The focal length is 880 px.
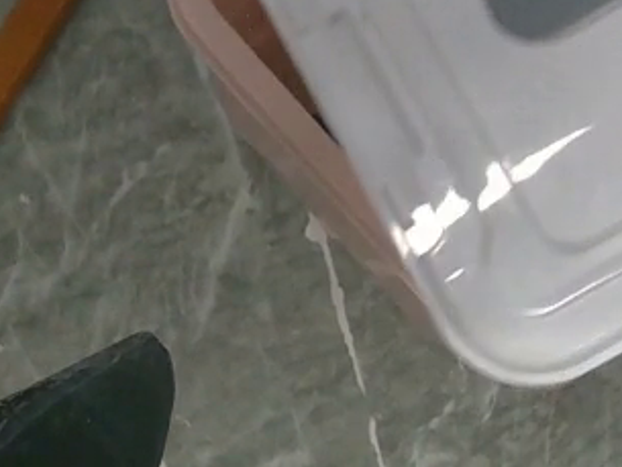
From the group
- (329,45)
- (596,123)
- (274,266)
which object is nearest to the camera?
(596,123)

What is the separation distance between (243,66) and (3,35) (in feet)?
0.551

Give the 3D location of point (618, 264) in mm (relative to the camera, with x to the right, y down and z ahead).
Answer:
(90, 9, 246)

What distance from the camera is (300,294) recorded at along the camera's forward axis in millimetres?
448

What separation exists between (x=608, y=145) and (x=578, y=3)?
0.045 meters

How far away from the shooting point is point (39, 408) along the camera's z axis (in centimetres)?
11.1

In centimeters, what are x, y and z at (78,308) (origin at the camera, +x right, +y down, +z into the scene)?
(-10.5, 3.5, 43.3)

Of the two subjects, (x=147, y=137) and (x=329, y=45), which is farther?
(x=147, y=137)

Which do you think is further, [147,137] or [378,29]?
[147,137]

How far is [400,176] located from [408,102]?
0.022 metres

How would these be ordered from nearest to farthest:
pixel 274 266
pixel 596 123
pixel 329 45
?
1. pixel 596 123
2. pixel 329 45
3. pixel 274 266

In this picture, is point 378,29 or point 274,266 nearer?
point 378,29

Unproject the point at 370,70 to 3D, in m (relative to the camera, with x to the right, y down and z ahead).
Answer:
(0.019, -0.050, 0.269)

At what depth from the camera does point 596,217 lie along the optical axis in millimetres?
249

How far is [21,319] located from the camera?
0.428 metres

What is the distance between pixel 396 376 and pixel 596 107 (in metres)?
0.227

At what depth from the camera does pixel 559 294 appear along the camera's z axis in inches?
9.81

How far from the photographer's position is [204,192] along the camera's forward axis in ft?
1.481

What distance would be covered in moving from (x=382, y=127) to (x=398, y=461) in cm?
22.6

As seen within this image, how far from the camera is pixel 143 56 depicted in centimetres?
46.1

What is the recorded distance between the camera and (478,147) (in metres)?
0.258

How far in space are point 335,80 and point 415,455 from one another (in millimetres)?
235

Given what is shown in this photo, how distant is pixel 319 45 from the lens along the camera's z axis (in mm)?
274
